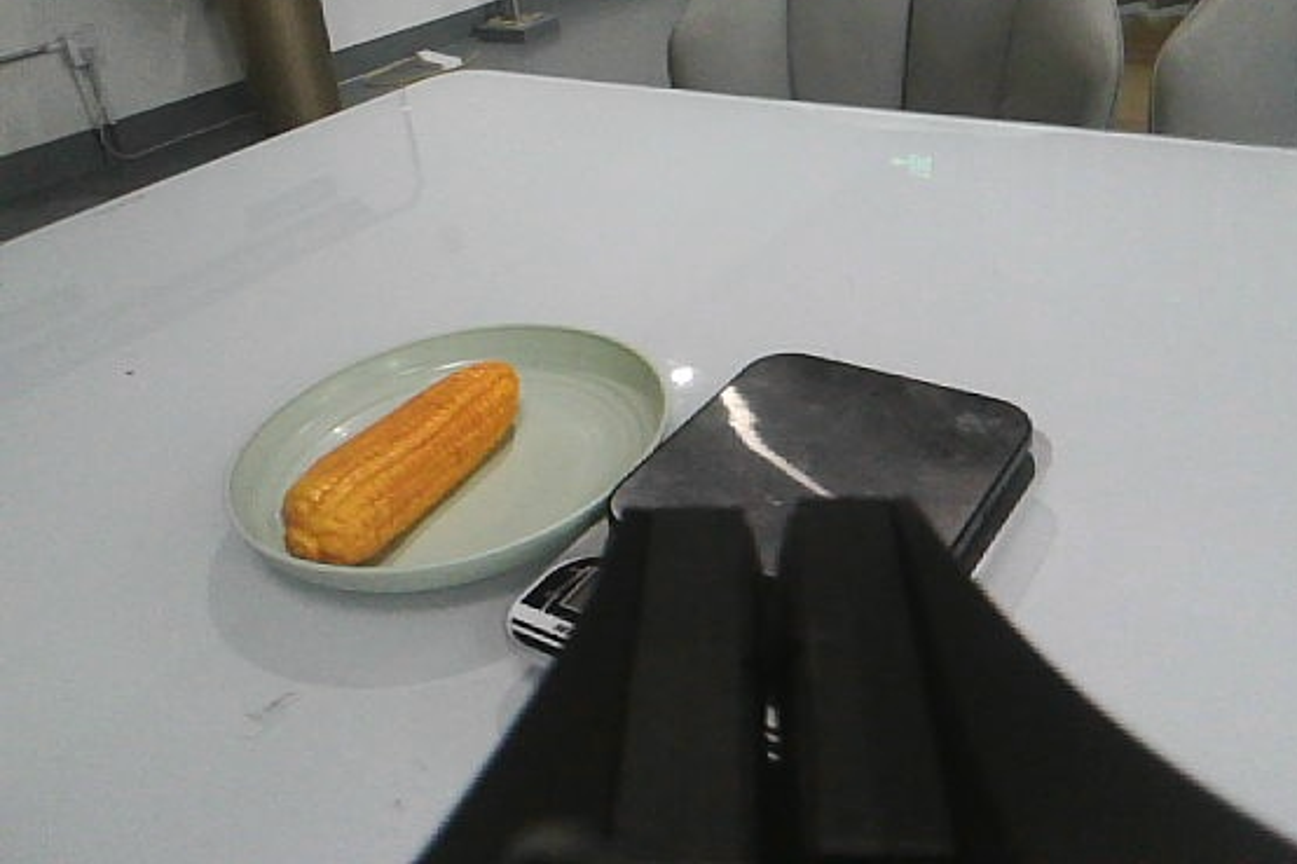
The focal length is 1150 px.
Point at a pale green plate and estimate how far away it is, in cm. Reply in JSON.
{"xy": [591, 417], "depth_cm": 56.4}
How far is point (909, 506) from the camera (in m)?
0.11
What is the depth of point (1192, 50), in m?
1.03
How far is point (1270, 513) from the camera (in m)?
0.47
